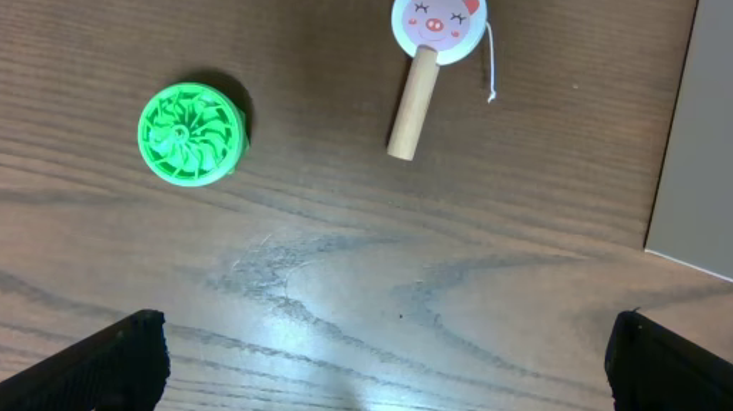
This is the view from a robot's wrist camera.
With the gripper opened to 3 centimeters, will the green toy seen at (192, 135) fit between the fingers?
no
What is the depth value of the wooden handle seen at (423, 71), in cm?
24
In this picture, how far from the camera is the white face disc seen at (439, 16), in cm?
24
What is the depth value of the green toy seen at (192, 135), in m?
0.23
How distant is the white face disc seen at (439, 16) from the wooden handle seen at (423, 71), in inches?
1
